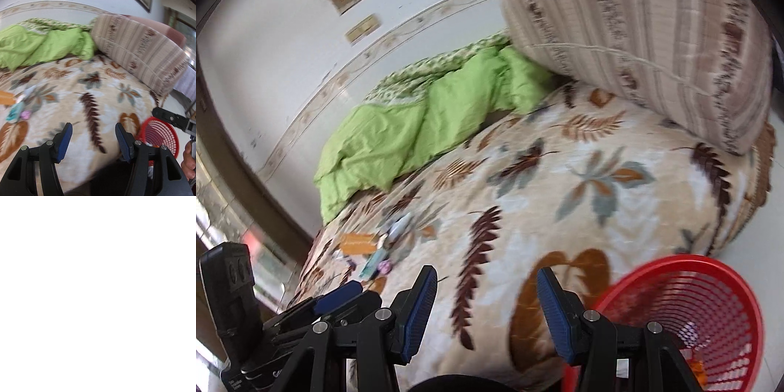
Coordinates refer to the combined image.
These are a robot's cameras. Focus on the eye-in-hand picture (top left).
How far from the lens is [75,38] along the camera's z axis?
1.981 ft

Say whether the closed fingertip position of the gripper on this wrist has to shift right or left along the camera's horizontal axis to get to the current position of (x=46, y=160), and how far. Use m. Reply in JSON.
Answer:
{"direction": "left", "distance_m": 0.032}

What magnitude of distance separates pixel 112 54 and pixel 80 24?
17.38 inches

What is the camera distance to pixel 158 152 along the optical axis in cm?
6.2

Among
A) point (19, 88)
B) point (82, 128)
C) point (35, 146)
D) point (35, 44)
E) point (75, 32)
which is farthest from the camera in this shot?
point (75, 32)

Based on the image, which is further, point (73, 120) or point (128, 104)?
point (128, 104)

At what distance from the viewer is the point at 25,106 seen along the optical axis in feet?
0.825

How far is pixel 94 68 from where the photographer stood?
55.4 centimetres

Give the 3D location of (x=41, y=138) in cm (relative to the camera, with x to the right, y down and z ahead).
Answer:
(-14.5, 10.4, 19.0)

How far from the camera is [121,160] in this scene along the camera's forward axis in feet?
0.689

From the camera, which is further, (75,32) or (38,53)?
(75,32)

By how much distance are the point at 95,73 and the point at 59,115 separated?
1.105ft

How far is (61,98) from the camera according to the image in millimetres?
321

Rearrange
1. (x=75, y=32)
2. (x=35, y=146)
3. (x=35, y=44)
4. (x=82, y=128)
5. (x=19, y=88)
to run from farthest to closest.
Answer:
1. (x=75, y=32)
2. (x=35, y=44)
3. (x=19, y=88)
4. (x=82, y=128)
5. (x=35, y=146)

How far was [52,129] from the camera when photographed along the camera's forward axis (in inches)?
8.60

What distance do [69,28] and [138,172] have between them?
93.4 cm

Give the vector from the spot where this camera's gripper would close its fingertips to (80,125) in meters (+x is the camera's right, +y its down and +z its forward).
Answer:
(-0.044, 0.039, 0.121)

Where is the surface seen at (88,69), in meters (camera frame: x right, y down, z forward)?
(-0.057, -0.168, 0.531)

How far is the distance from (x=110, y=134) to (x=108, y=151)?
51 mm

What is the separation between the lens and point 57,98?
315 mm

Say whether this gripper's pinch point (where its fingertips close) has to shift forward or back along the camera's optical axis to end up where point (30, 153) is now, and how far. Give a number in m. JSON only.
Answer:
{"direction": "back", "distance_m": 0.074}

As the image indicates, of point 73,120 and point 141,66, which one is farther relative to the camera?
point 141,66

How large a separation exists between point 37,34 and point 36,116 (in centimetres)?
59.1

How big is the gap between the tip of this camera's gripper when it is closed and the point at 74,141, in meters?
0.121

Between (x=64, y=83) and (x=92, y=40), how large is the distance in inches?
20.02

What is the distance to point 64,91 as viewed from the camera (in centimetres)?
34.9

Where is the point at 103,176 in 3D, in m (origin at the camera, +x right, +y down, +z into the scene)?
(0.015, 0.190, 0.166)
